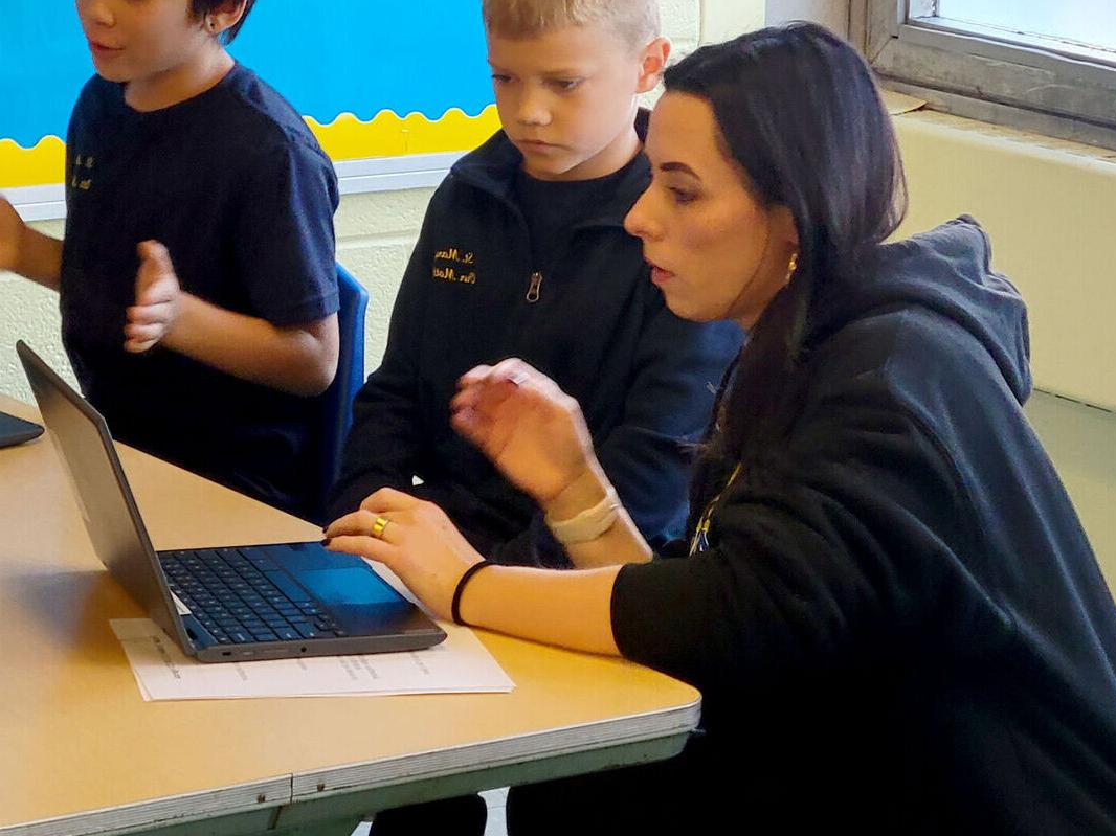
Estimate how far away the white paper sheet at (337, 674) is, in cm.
208.8
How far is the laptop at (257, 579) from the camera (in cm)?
219.1
